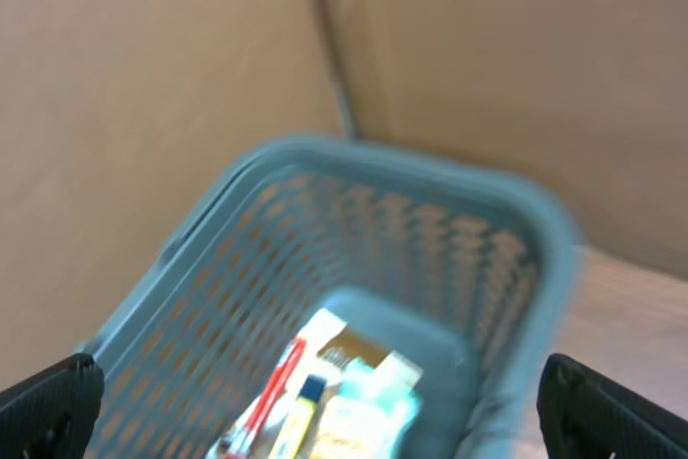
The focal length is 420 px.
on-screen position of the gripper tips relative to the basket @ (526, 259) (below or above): Below
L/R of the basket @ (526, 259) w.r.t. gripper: Right
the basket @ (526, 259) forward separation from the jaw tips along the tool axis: 0.196 metres
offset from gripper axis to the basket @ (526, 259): 0.159 metres right / 0.082 metres down
